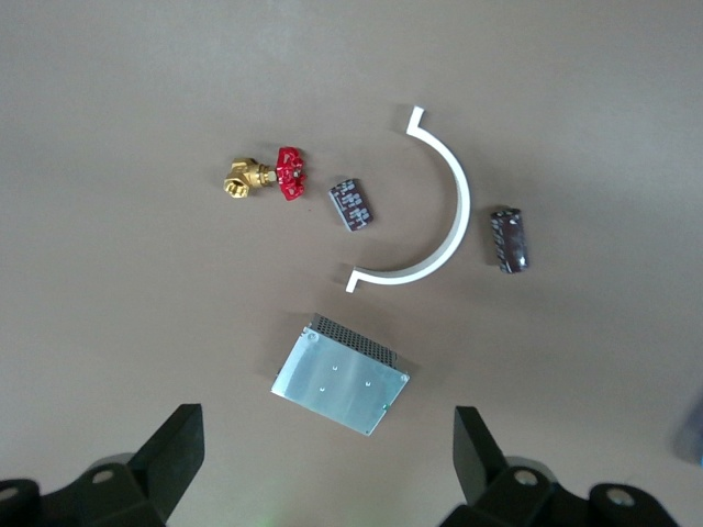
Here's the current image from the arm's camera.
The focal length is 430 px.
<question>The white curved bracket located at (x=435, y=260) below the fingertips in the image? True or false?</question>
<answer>false</answer>
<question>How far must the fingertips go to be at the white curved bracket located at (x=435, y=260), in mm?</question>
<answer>300 millimeters</answer>
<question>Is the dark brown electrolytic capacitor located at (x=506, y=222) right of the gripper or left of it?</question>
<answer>right</answer>
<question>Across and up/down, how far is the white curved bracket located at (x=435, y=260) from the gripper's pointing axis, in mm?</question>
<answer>right 93 millimeters and up 45 millimeters</answer>
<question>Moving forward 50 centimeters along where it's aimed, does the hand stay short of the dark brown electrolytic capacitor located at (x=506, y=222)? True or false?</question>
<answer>false</answer>
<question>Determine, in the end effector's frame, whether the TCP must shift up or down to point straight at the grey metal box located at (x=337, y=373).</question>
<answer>down</answer>
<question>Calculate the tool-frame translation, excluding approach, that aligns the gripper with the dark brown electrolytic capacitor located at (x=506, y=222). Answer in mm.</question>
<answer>right 160 millimeters and up 85 millimeters</answer>
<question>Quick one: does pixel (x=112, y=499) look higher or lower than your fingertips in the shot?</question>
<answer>lower</answer>
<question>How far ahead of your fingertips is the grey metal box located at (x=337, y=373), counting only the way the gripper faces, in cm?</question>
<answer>30.7 centimeters</answer>
